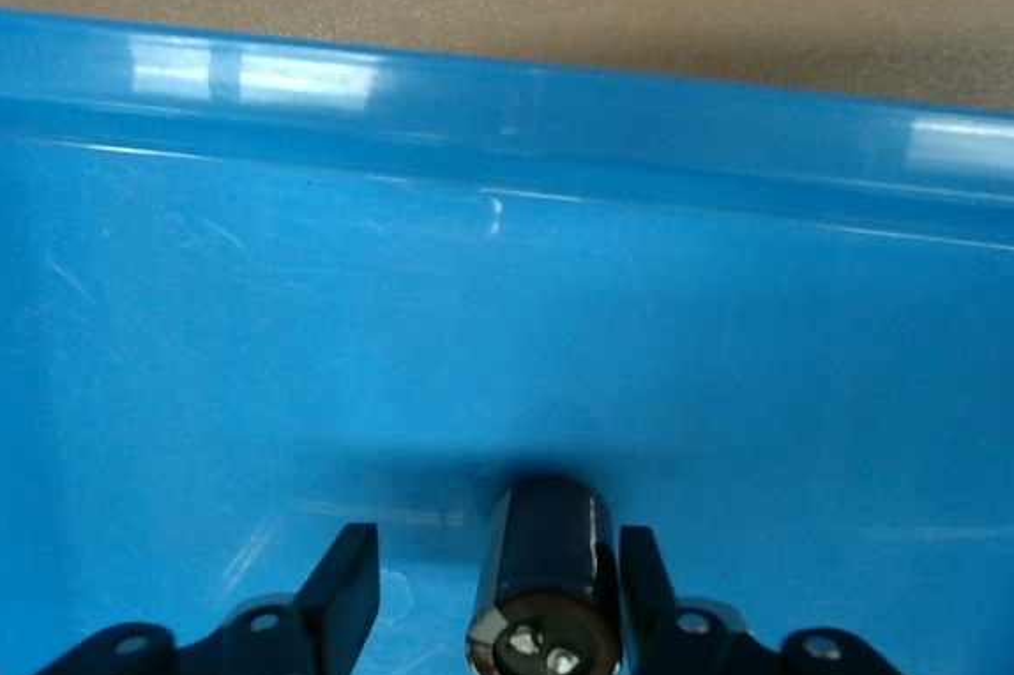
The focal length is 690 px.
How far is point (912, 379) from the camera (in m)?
0.152
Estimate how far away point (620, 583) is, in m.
0.140
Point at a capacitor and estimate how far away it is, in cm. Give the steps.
Location: (543, 635)
Opposite edges: (477, 594), (617, 594)
Size in the image = 617 - 477 = 140 px
True size ≈ 2.7 cm
Depth = focal length * true size / size in the image = 690 * 2.7 / 140 = 13.3 cm
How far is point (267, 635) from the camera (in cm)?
11.1
